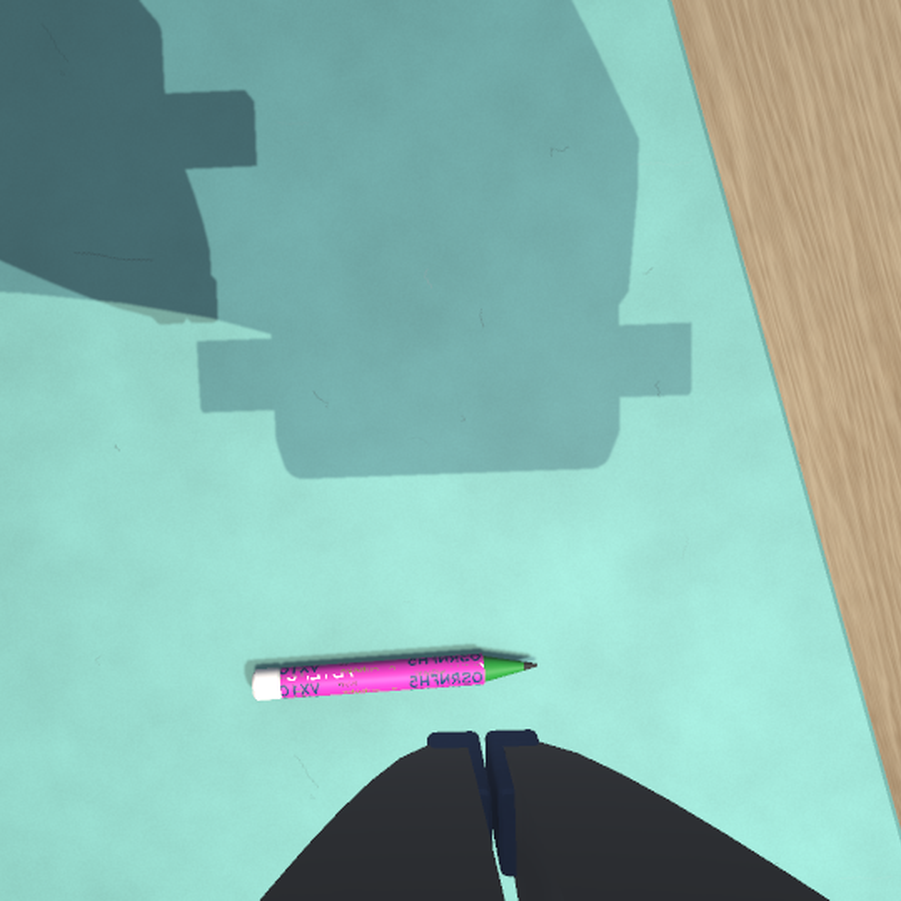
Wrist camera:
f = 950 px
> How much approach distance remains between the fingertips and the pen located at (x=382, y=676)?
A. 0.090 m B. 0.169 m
B
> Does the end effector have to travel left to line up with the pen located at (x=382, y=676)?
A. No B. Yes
B
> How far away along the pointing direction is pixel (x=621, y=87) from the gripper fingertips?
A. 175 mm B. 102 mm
A
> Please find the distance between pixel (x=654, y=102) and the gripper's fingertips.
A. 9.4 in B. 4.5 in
A
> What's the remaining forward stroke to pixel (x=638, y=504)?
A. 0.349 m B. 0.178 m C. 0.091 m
B
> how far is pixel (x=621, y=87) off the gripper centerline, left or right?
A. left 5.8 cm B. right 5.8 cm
B
